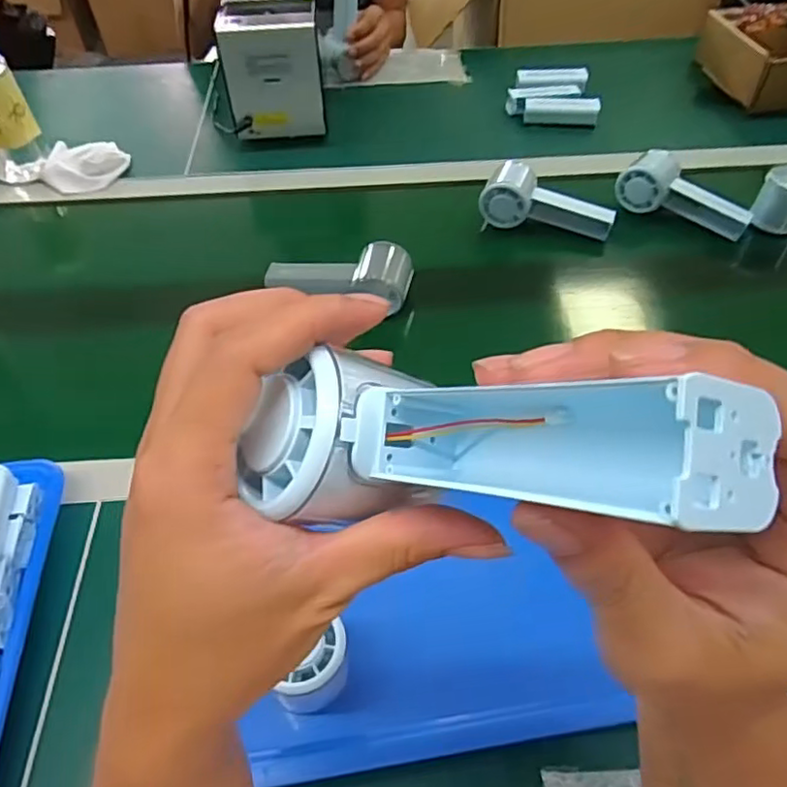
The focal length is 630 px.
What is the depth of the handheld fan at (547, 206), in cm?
74.6
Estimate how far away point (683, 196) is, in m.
0.708
